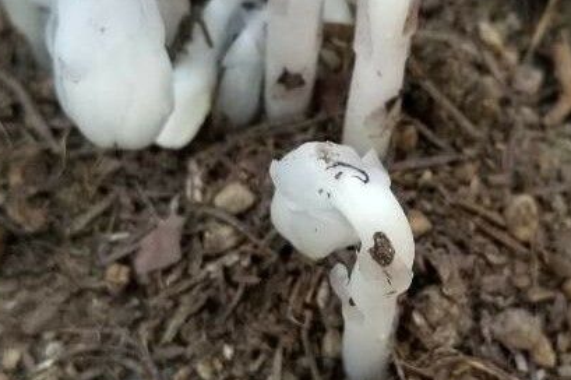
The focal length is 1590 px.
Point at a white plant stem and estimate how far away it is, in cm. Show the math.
Position in the image: (338, 221)
Edge pixels: (316, 143), (383, 377)
Apparent size = √((383 - 316)² + (377 - 143)²) = 243 px
Physical size ≈ 3.1 cm
Distance from the camera = focal length · physical size / apparent size = 1590 · 3.1 / 243 = 20.3 cm
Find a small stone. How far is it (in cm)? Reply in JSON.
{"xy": [522, 217], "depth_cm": 23.8}
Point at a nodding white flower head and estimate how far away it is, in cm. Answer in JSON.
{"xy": [119, 18], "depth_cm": 21.4}
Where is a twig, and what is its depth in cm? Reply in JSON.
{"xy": [507, 379], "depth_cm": 22.4}
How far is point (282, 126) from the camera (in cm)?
24.4
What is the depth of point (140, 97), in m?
0.22
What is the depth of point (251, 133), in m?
0.24
